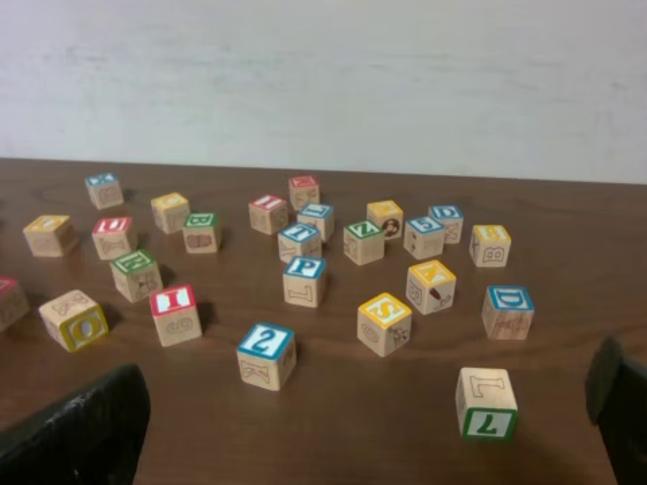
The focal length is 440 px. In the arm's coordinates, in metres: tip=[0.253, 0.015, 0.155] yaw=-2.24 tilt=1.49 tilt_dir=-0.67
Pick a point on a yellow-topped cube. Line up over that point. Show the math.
Yellow-topped cube: pixel (384, 321)
Where the gripper would land: below the image
Gap right in the image ≈ 0.015 m
Gap up in the image ≈ 0.173 m
Image right, in the arm's axes = (cos(yaw), sin(yaw)) = (cos(-2.24), sin(-2.24)) = (-0.620, -0.784)
Image up, in the arm's axes = (-sin(yaw), cos(yaw)) = (0.784, -0.620)
Move = gap right · image right + gap up · image up = 0.015 · (-0.620, -0.784) + 0.173 · (0.784, -0.620) = (0.126, -0.119) m
New position = tip + move = (0.253, 0.015) + (0.126, -0.119) = (0.379, -0.104) m
Distance to move = √(0.126² + (-0.119)²) = 0.173 m
Lined up before moving (within 0.02 m)? 0.173 ≥ 0.02, so no
